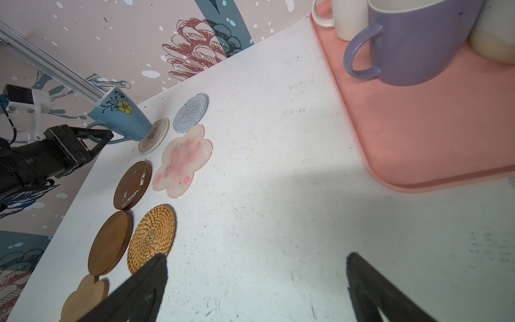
How far to the side of the end effector does the cork flower coaster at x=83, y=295 lie in mm? Reply in plain English.

Taken left-right from the claw, the cork flower coaster is located 306 mm left.

Ignoring left-right and up-down, how far ahead of the fingers along the tool axis is the lavender mug in mm? Reply in plain English.

Measured along the approach axis, the fingertips are short of the lavender mug by 133 mm.

The tray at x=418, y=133 — how far ahead of the fingertips along the approach axis in mm? Reply in plain English.

Depth-wise, along the approach, the tray lies in front of the fingers by 112 mm.

if the hand moves 55 mm straight ahead, does it still fall short of the cork flower coaster

yes

In the wrist view, how should the gripper be shifted to sit in line with the lavender mug in mm? Reply in plain English.

Aligning the claw with the lavender mug in the gripper's frame takes 155 mm right and 98 mm up.

Is the tray left or right of the robot hand? Reply in plain English.

The lateral correction needed for the tray is to the right.

